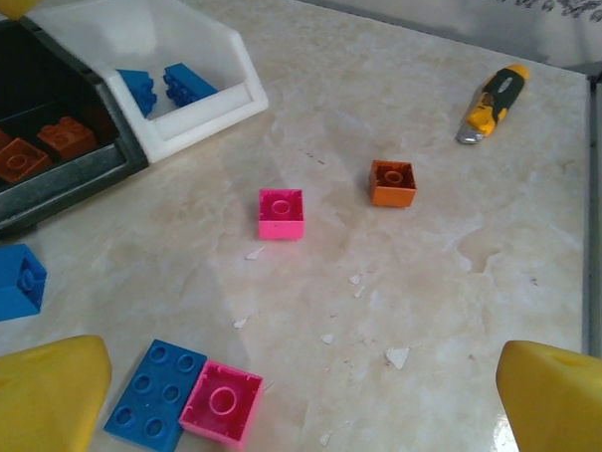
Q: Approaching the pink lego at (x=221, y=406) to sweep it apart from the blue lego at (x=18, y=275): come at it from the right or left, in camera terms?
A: left
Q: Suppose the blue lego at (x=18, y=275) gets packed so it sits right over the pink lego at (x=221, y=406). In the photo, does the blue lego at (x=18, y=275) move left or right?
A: right
